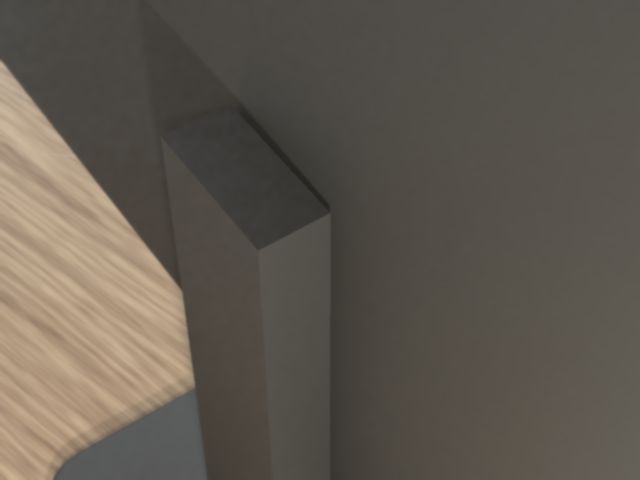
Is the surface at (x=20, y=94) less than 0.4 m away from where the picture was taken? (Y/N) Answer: N
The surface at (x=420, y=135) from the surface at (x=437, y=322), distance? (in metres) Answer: 0.063 m
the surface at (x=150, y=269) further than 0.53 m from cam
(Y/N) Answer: Y
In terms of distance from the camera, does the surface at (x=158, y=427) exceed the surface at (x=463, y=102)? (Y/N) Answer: Y
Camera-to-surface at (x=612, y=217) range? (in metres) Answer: 0.269 m
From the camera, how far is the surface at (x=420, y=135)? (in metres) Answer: 0.323 m
